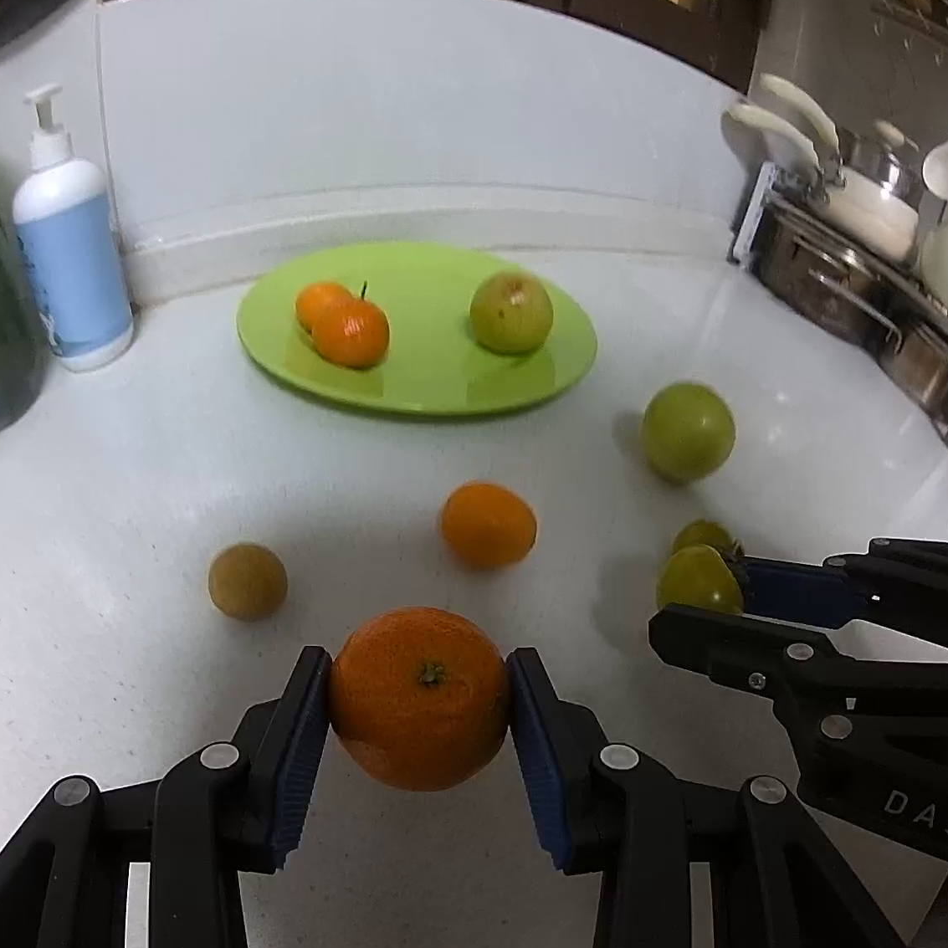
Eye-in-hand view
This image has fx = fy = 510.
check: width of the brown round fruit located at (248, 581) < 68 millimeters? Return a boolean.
true
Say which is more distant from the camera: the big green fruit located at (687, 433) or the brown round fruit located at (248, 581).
The big green fruit, it's more distant.
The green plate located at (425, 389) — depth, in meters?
I'd say 0.249 meters.
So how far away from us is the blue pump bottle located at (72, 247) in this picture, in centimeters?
20.4 centimeters or so.
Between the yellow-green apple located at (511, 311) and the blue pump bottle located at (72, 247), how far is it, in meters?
Approximately 0.250 meters.
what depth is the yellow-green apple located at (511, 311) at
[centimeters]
Roughly 25.9 centimeters from the viewpoint.
